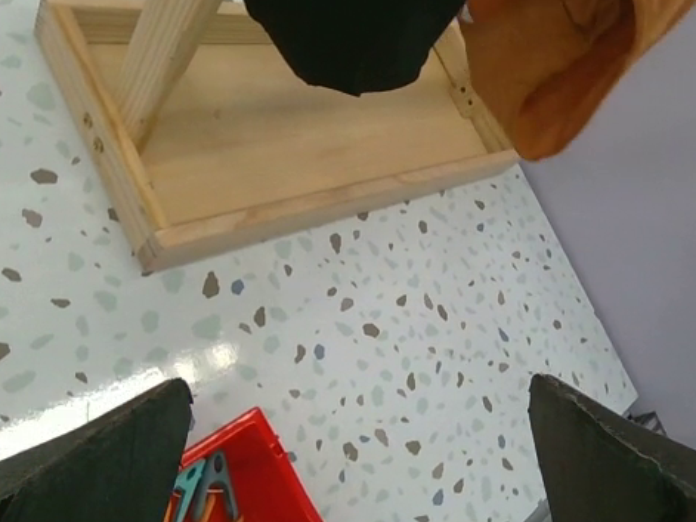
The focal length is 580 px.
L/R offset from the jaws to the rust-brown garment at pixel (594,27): 0.148 metres right
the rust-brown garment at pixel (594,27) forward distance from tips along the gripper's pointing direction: 0.308 metres
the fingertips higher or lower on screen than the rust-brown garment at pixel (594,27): lower
